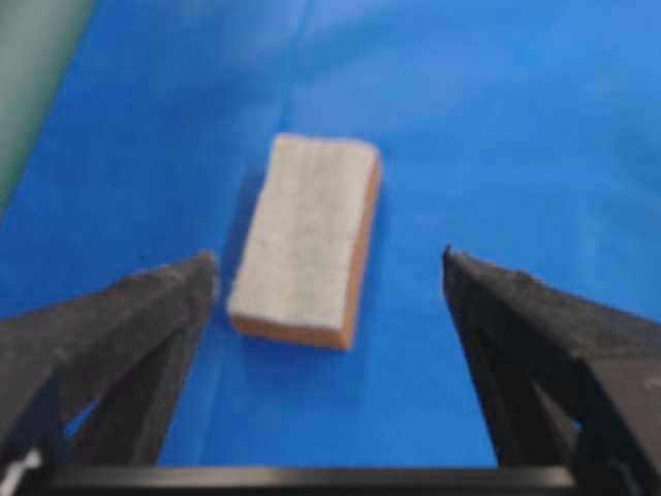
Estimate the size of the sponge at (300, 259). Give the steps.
Physical size ≈ 10.8 cm
Endpoints: (287, 342), (321, 139)
Size in pixels = √((321 − 287)² + (342 − 139)²) = 206 px
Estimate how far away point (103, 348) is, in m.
0.105
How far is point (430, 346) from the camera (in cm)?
31.1
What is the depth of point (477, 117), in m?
0.367
